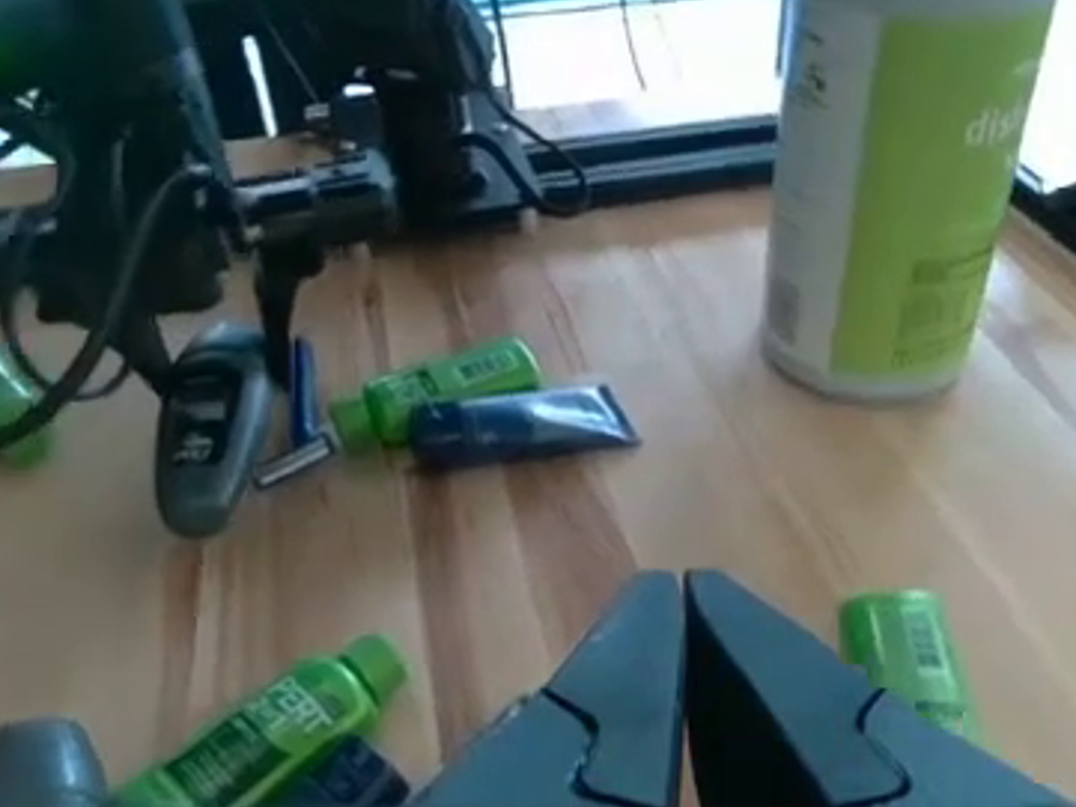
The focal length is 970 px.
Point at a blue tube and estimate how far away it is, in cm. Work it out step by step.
Location: (538, 424)
Endpoints: (408, 440), (624, 414)
Size in the image = √((624 − 408)² + (440 − 414)²) = 218 px
Actual size ≈ 10.1 cm
Depth = focal length × actual size / size in the image = 970 × 10.1 / 218 = 44.9 cm
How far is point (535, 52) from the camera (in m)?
3.146
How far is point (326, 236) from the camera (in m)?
0.387
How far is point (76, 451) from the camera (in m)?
0.451
